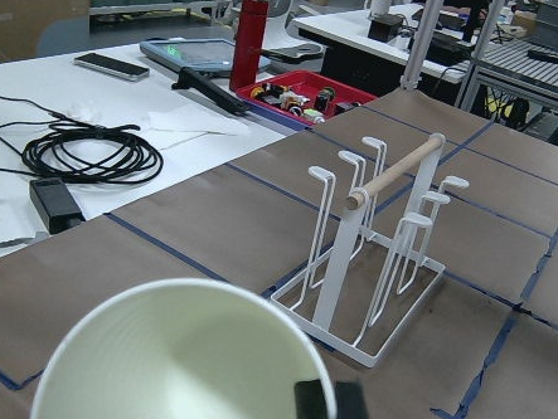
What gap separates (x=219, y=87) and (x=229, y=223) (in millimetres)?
629

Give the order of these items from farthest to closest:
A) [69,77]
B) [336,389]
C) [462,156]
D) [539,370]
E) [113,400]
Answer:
1. [69,77]
2. [462,156]
3. [539,370]
4. [113,400]
5. [336,389]

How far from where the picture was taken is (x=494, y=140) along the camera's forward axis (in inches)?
49.60

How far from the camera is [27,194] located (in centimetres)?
88.3

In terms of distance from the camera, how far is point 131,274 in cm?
64.9

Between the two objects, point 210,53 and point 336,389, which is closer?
point 336,389

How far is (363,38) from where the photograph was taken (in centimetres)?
214.1

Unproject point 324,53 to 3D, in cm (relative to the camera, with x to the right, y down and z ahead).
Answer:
(17.8, -61.4, 229.3)

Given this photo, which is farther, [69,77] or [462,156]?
[69,77]

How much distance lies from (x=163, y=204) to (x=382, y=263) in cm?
30.1

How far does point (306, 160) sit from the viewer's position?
990 millimetres

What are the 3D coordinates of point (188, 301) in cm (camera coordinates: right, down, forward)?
(-3.2, 3.2, 20.6)

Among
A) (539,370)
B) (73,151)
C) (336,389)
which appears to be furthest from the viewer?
(73,151)

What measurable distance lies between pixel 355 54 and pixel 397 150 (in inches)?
45.97

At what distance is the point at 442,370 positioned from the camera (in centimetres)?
60.7

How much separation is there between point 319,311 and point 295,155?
1.447 feet

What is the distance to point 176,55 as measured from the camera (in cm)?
146.9

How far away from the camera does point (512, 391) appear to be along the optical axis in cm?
59.8

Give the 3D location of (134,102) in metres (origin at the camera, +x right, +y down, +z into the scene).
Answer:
(-0.309, -0.228, 1.253)

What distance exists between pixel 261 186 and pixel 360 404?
29.29 inches

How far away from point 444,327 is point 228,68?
3.160 feet

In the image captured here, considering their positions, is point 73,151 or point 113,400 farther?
point 73,151

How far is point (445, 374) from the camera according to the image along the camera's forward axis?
0.60 meters
